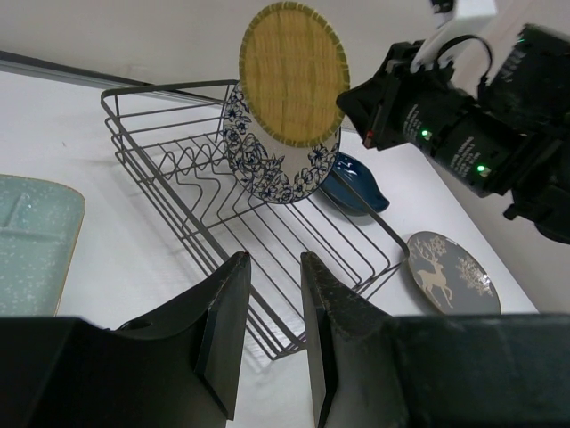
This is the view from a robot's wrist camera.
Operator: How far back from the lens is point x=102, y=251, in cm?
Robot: 41.6 centimetres
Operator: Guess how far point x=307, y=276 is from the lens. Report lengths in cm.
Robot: 11.0 centimetres
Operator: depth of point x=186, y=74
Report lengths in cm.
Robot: 68.0 centimetres
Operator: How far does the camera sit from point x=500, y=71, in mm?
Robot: 235 millimetres
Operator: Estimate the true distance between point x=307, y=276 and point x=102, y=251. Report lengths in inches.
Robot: 15.0 inches
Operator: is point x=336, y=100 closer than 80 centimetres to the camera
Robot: yes
